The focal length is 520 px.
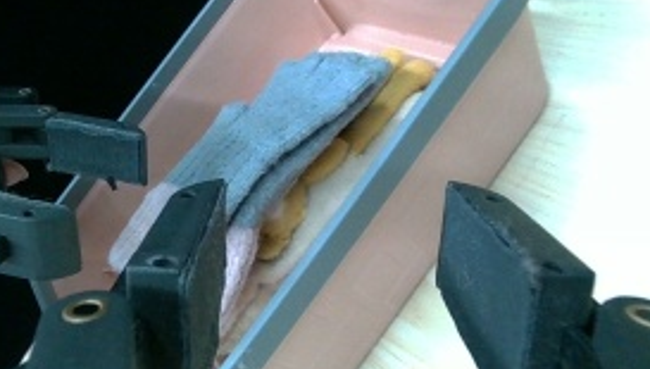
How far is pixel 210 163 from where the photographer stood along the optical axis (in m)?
0.259

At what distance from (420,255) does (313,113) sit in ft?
0.268

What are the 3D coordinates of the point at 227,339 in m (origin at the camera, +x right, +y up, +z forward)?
(-0.052, -0.082, 0.273)

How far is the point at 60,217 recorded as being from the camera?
0.463ft

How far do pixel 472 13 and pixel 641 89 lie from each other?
0.087 m

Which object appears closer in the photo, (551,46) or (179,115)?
(551,46)

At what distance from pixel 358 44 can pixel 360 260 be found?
0.203 m

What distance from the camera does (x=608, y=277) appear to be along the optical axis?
21.8 cm

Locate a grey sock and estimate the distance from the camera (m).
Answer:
[303,110], 0.240 m

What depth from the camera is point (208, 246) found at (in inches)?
3.20

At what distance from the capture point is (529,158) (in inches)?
10.25

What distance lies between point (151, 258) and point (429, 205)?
17.3cm

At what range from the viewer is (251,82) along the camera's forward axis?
0.359 m

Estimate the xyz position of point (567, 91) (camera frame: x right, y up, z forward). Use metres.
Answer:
(0.120, 0.046, 0.267)

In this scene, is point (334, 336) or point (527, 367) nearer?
point (527, 367)

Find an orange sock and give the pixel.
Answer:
(391, 84)

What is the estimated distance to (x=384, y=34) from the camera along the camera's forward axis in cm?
35.4

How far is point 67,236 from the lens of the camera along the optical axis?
0.477 ft

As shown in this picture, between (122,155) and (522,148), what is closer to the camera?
(122,155)
